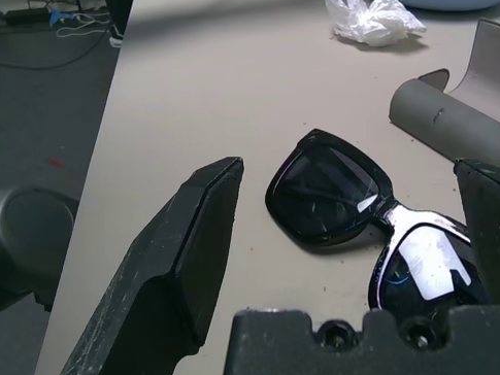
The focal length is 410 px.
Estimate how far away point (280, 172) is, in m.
0.205
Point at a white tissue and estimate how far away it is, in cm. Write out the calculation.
Pixel: (385, 23)
Opposite edges: (325, 0), (412, 32)
Size in pixels = √((412 - 325)² + (32 - 0)²) = 93 px
True size ≈ 8.0 cm
Distance = focal length × true size / size in pixels = 410 × 8.0 / 93 = 35.3 cm
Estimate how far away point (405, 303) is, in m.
0.149
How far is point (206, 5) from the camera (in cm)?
41.4
